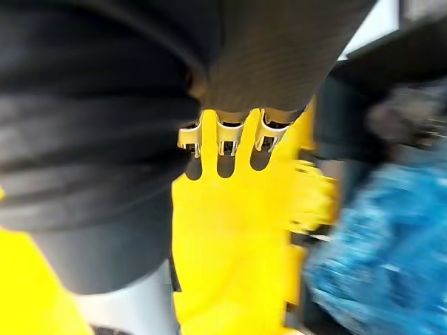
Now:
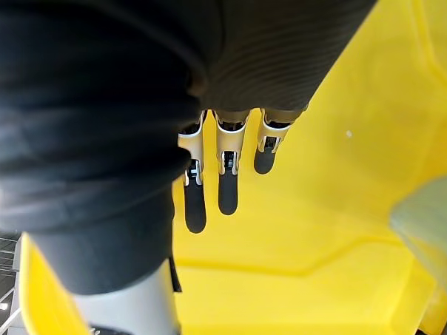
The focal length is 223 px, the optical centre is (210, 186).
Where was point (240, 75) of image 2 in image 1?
on the gripper
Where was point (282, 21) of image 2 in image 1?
on the gripper
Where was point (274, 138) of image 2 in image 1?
on the gripper
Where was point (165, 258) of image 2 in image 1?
on the gripper
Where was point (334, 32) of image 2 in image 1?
on the gripper
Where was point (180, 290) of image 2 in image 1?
on the gripper
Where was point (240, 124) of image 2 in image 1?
on the gripper
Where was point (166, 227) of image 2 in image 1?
on the gripper
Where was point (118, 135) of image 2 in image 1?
on the gripper
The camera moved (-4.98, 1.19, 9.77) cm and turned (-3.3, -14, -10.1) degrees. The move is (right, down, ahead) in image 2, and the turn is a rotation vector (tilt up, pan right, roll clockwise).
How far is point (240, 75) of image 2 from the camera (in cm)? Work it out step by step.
In image 1: it moves with the camera, so can't triangulate
Depth by eye ≈ 6.7 cm
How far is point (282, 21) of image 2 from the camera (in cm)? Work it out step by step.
In image 1: it moves with the camera, so can't triangulate
Depth by eye ≈ 4.8 cm
